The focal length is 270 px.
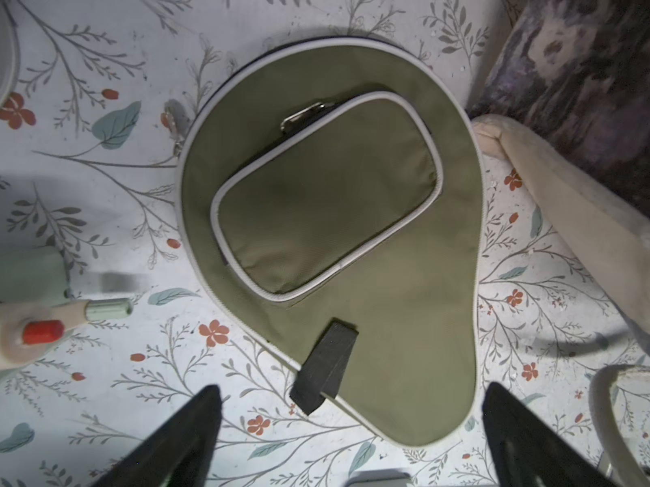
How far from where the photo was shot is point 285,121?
0.172 m

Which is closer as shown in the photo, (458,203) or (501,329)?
(458,203)

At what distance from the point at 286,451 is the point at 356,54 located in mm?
277

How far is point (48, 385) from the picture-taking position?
194 mm

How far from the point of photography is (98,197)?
0.180 m

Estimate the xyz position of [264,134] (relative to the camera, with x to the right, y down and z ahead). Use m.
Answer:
(-0.036, -0.062, 0.172)

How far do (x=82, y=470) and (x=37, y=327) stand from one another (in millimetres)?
143

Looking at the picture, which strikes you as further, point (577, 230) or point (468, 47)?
point (468, 47)

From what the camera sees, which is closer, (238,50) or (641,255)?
(641,255)

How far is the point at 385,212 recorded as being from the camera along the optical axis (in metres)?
0.179

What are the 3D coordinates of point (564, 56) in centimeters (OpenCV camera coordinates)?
(14.7, -10.7, 15.3)

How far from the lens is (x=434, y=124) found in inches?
7.05

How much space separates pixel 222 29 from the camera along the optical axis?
0.172 metres

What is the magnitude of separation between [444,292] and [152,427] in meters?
0.228

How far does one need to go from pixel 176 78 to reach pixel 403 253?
0.176m

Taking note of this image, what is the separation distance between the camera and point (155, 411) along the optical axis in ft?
0.673

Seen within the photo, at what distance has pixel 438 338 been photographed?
0.203 meters

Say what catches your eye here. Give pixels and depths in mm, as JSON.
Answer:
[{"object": "olive cover", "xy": [403, 338], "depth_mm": 203}]
